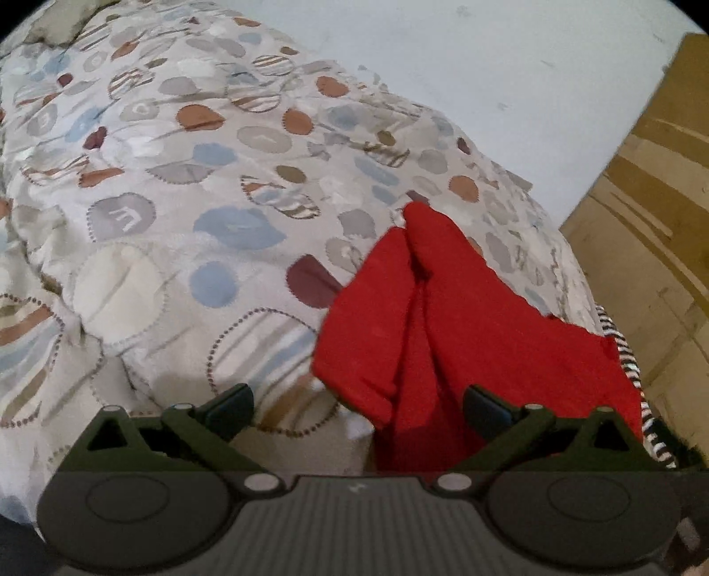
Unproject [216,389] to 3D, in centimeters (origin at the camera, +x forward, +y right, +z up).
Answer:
(15.6, -7.3, -4.2)

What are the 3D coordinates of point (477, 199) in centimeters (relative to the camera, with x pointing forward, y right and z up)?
(52.6, 20.9, 18.8)

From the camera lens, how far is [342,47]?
1.098 metres

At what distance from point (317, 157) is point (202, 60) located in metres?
0.255

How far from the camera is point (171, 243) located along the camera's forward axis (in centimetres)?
19.7

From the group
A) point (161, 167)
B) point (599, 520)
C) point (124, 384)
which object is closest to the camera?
point (599, 520)

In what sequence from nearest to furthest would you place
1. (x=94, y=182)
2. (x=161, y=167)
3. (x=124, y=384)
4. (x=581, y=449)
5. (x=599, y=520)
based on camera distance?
(x=599, y=520), (x=581, y=449), (x=124, y=384), (x=94, y=182), (x=161, y=167)

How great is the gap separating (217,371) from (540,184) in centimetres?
162.9

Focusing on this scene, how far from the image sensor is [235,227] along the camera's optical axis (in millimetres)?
231

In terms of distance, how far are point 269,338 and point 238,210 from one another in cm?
11.7

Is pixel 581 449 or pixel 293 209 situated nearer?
pixel 581 449

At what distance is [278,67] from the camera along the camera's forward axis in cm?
46.6

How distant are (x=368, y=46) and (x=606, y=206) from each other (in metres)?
1.272

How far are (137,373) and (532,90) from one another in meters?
1.633

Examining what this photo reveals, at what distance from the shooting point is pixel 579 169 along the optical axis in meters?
1.229

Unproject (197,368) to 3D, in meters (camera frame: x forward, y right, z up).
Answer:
(0.159, -0.085, -0.033)

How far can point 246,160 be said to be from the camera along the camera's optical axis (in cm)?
31.4

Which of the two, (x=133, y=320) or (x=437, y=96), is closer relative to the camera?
(x=133, y=320)

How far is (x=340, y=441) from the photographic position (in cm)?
16.5

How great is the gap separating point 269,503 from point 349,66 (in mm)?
1548

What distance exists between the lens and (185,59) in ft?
1.076

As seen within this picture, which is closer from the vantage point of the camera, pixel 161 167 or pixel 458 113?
pixel 161 167

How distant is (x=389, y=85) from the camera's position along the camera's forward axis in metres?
1.189
